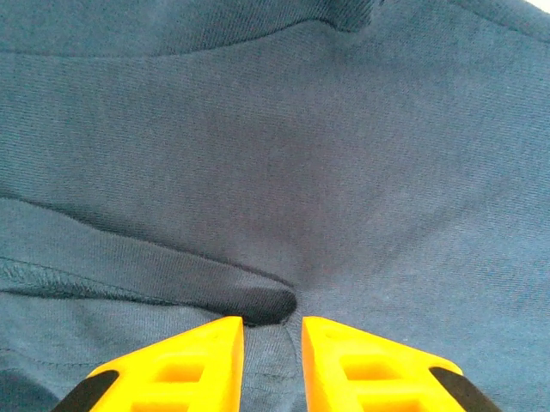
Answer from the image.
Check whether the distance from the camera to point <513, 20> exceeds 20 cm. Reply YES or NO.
NO.

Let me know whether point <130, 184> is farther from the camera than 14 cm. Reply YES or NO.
NO.

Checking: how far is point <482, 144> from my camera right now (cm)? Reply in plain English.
About 9.6 cm.

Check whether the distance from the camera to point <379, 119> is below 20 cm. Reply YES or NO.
YES.

